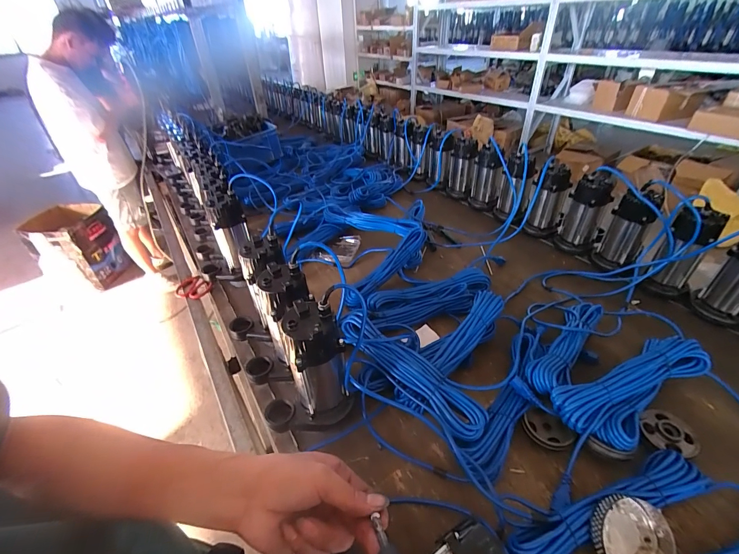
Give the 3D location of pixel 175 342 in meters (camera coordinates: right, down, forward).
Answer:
(-1.195, 0.405, 2.072)

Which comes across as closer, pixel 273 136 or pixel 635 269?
pixel 635 269

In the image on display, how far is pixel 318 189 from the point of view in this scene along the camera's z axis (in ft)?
4.892

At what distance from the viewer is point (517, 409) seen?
638mm

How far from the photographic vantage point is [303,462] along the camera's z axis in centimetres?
30.0

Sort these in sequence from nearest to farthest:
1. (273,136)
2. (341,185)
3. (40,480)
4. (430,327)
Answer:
(40,480)
(430,327)
(341,185)
(273,136)

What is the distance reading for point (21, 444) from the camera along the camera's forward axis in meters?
0.310

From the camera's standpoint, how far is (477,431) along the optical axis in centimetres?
57.8

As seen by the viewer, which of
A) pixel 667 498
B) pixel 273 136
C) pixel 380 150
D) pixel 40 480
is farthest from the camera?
pixel 380 150

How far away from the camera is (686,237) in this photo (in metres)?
0.838

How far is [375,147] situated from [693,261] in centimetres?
149.1

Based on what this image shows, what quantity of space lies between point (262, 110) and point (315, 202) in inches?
45.95

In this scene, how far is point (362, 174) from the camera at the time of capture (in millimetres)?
1531

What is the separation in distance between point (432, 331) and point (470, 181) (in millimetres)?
834

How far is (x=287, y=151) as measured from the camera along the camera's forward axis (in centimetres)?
184.7

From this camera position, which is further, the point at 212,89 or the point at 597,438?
the point at 212,89

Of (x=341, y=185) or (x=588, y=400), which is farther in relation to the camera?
(x=341, y=185)

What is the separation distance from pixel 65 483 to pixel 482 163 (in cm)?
139.7

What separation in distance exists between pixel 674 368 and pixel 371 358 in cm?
59.8

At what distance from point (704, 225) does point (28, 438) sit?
1.254m

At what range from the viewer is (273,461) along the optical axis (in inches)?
11.77

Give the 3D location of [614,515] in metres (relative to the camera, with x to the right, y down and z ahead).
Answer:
(0.368, 0.359, 0.506)

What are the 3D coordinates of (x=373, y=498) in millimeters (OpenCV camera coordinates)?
(3, 194, 295)
